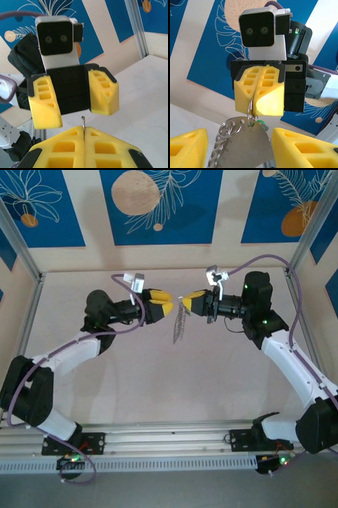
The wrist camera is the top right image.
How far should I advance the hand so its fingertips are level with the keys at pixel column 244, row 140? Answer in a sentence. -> The along-axis distance from the fingertips to the keys at pixel column 244, row 140 works out to 1.6 centimetres.
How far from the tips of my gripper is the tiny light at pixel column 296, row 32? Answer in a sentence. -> The distance from the fingertips to the tiny light at pixel column 296, row 32 is 20.5 centimetres.
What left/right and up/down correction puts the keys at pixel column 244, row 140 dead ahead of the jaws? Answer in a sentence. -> Aiming the tool tip at the keys at pixel column 244, row 140 without moving forward requires 0.4 centimetres right and 2.3 centimetres down.
